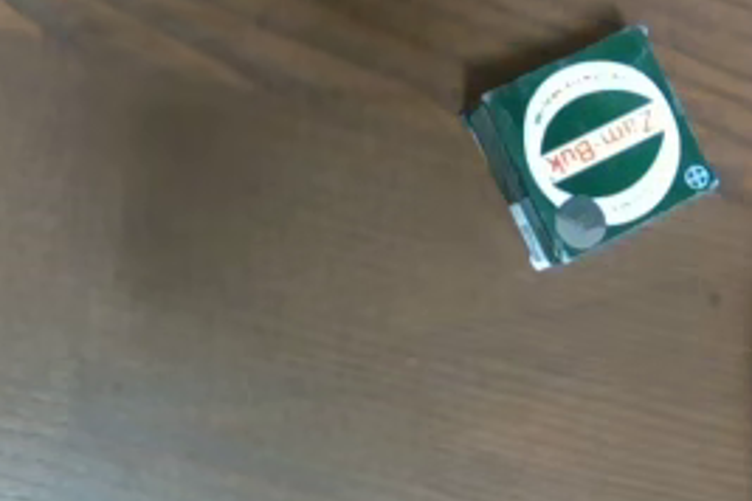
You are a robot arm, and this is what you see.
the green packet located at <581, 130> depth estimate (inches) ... 12
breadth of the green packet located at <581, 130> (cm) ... 7
